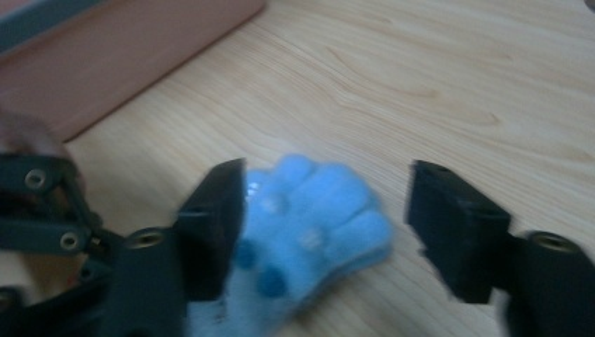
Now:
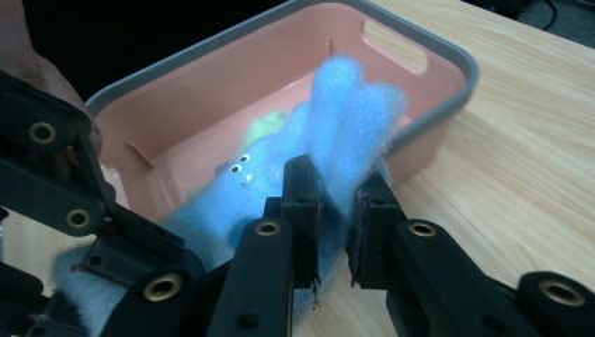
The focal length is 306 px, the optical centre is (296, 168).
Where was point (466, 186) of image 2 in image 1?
[290, 21]
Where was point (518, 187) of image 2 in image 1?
[331, 13]
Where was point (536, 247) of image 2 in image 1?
[340, 45]
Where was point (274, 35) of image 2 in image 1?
out of view
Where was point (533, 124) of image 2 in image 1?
out of view
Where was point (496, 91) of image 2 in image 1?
out of view
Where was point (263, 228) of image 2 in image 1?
on the gripper
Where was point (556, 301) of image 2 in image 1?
on the gripper
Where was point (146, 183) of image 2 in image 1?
out of view
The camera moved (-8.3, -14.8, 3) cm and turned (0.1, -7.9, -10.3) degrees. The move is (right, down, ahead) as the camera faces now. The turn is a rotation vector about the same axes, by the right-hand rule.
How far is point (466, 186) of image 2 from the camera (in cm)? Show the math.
Same point in image 1: (290, 21)
Lens distortion: small
With the camera's turn undone = (290, 21) rotated by (-0.1, 7.9, 10.3) degrees = (359, 25)
Disparity in y = 25 − 186 = -161 px
Pixels from centre = 25 − 168 = -143 px
Depth = (focal length × move down − pixels from centre × move ahead) / disparity = (306 × (-14.8) − (-143) × 3) / (-161) = (-4528.8 − (-429)) / (-161) = -4099.8 / (-161) = 25.5 cm
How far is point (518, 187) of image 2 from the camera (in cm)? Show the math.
Same point in image 1: (331, 13)
Lens distortion: small
With the camera's turn undone = (331, 13) rotated by (-0.1, 7.9, 10.3) degrees = (403, 22)
Disparity in y = 22 − 187 = -165 px
Pixels from centre = 22 − 168 = -146 px
Depth = (focal length × move down − pixels from centre × move ahead) / disparity = (306 × (-14.8) − (-146) × 3) / (-165) = (-4528.8 − (-438)) / (-165) = -4090.8 / (-165) = 24.8 cm
